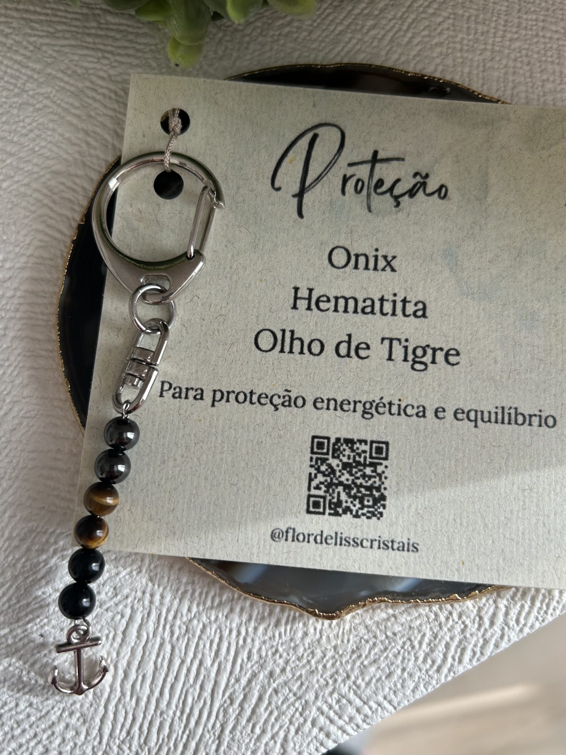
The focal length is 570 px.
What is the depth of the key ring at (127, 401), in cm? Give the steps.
Edges: (183, 156), (53, 684)
Physical size ≈ 12.0 cm
Size in the image = √((183 - 53)² + (684 - 156)²) = 544 px
Distance = focal length × physical size / size in the image = 570 × 12.0 / 544 = 12.6 cm
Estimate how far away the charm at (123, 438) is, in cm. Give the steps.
Edges: (186, 157), (52, 683)
Physical size ≈ 12.0 cm
Size in the image = √((186 - 52)² + (683 - 157)²) = 543 px
Distance = focal length × physical size / size in the image = 570 × 12.0 / 543 = 12.6 cm
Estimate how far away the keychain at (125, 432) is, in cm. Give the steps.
Edges: (186, 154), (54, 685)
Physical size ≈ 12.1 cm
Size in the image = √((186 - 54)² + (685 - 154)²) = 547 px
Distance = focal length × physical size / size in the image = 570 × 12.1 / 547 = 12.6 cm
